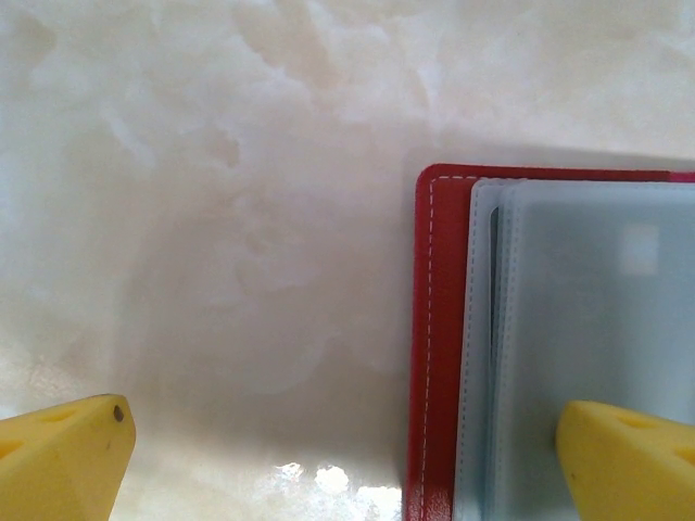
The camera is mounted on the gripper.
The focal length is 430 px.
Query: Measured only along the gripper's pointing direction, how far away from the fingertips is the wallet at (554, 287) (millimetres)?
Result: 9
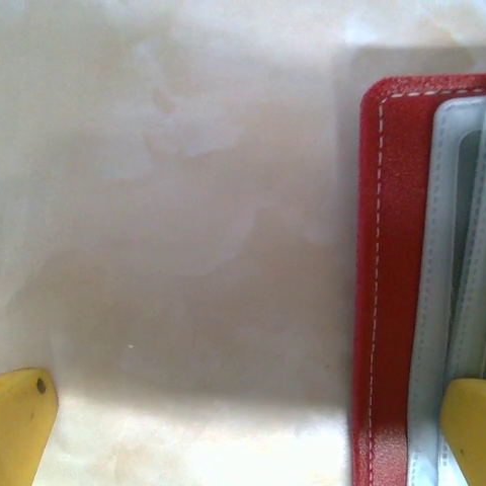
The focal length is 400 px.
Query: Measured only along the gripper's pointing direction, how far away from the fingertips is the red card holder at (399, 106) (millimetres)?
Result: 8
